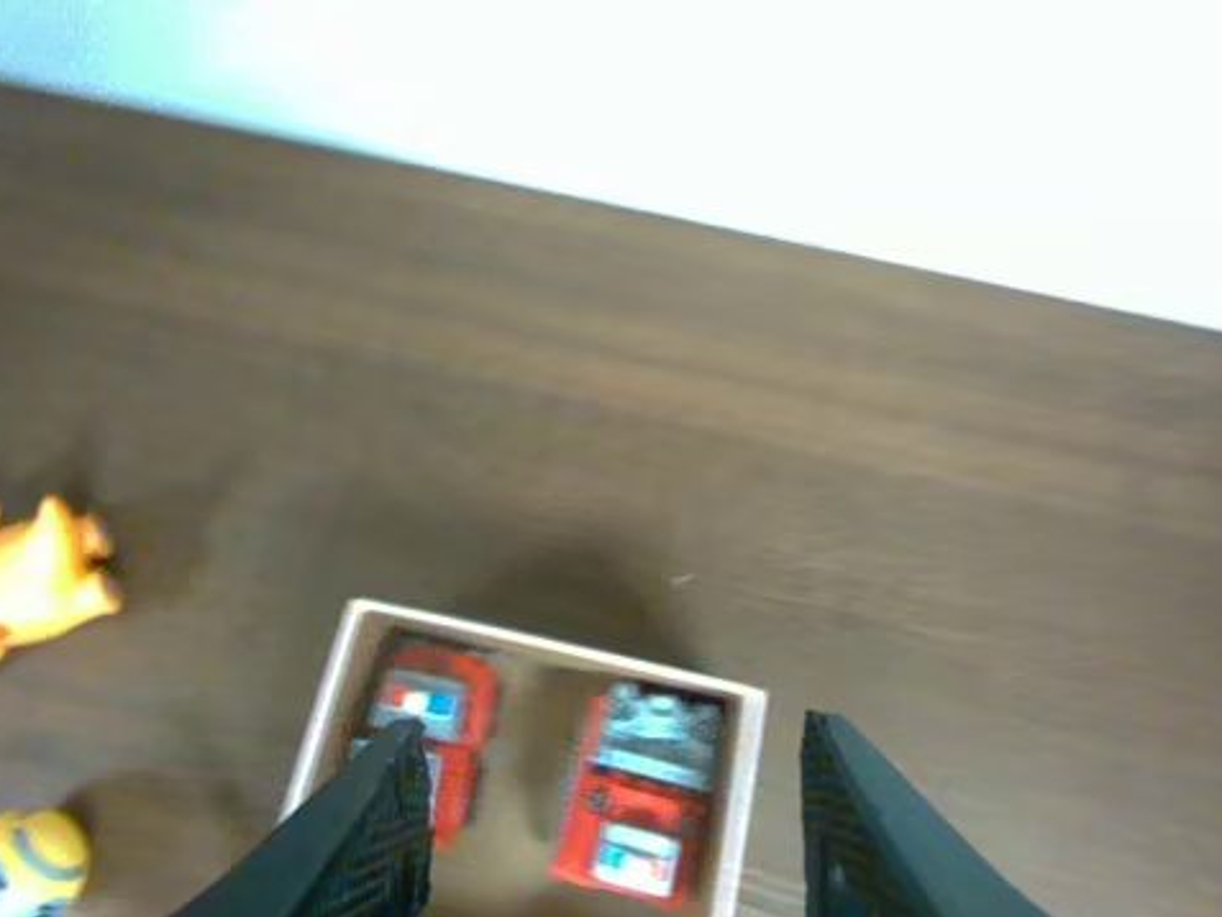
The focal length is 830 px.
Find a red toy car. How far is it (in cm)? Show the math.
Pixel: (641, 792)
Opposite edges: (578, 779), (708, 808)
Apparent size = √((708 − 578)² + (808 − 779)²) = 133 px
Real size ≈ 6.2 cm
Depth = focal length × real size / apparent size = 830 × 6.2 / 133 = 38.7 cm
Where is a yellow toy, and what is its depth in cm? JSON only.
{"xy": [16, 869], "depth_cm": 38.2}
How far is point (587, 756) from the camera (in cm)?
40.0
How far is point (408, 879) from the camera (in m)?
0.084
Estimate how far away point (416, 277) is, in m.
0.548
